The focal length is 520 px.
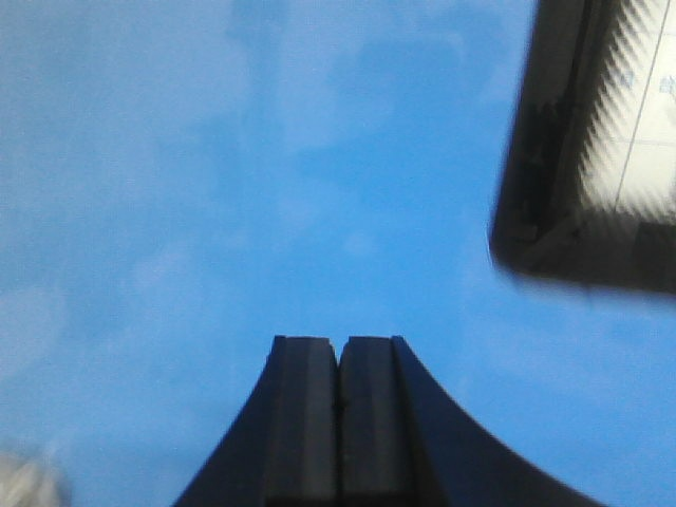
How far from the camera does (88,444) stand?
0.28 m

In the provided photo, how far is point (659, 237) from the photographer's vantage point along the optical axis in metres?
0.23

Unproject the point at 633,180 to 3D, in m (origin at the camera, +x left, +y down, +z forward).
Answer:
(-0.124, -0.024, 0.222)

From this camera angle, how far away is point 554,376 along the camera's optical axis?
0.25 meters

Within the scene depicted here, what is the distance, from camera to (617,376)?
247 mm

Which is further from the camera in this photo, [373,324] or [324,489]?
[373,324]

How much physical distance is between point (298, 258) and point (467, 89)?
0.10 m

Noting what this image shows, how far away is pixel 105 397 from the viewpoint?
26.7 centimetres

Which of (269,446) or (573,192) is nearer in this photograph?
(269,446)

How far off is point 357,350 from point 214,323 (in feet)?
0.54

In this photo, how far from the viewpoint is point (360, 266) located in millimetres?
238

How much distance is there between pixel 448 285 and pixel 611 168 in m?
0.09

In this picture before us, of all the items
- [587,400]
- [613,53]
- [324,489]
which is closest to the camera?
[324,489]

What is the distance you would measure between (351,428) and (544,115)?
7.22 inches

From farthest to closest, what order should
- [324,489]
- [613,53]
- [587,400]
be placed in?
[587,400] → [613,53] → [324,489]

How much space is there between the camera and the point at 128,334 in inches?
10.04

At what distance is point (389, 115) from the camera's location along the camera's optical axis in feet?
0.74

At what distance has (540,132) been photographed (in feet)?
0.74

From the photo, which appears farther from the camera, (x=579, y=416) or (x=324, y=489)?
(x=579, y=416)

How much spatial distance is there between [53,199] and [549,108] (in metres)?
0.22

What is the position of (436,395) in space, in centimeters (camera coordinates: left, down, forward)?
(-1.6, 2.6, 8.7)

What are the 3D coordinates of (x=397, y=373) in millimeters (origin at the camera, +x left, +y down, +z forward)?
(-11, 25, 94)

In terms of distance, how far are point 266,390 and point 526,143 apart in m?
0.18
